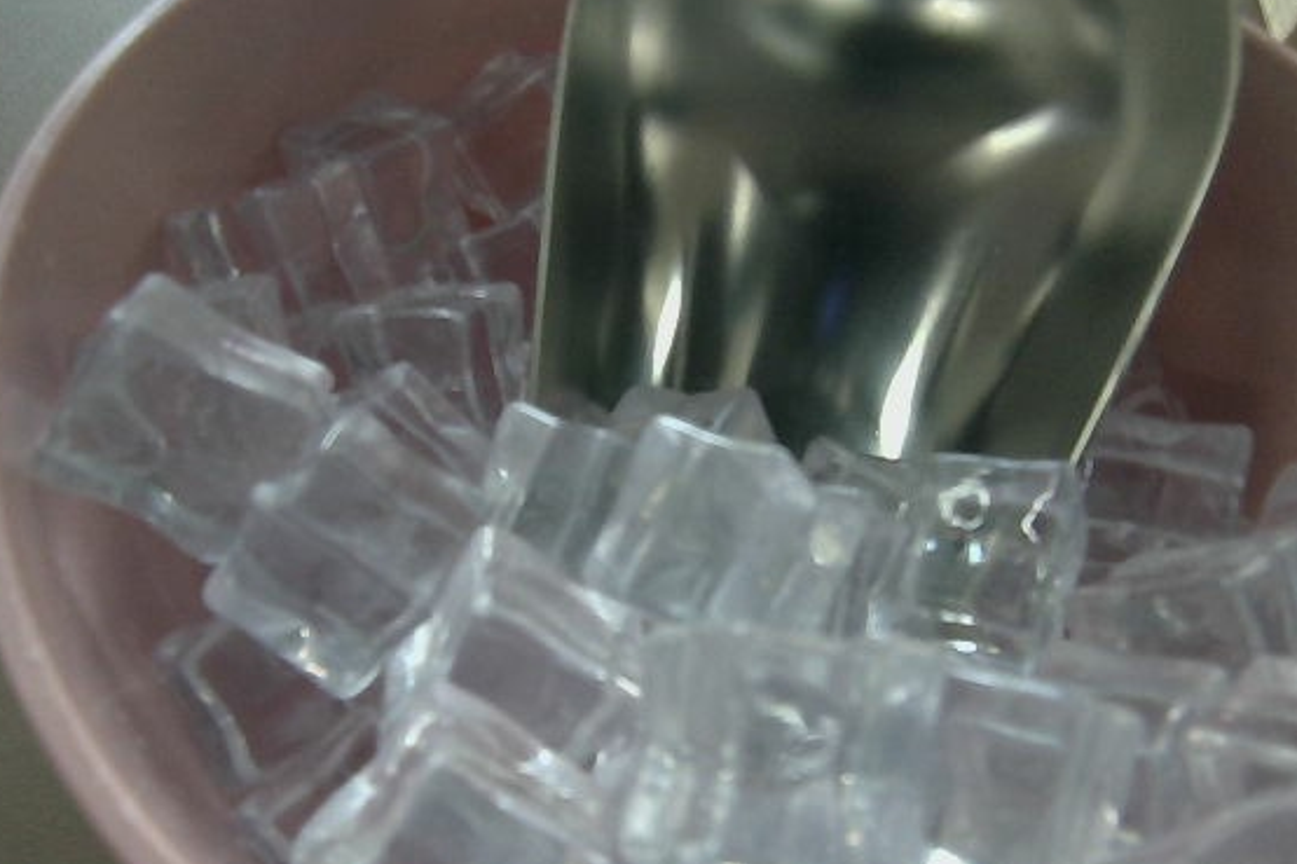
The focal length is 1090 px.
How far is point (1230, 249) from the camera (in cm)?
20.3
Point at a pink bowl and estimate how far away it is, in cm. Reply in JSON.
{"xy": [256, 45], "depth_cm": 18.0}
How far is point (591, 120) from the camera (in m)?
0.177
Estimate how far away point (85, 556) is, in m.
0.113
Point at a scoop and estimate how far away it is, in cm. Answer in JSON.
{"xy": [944, 284], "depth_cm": 14.4}
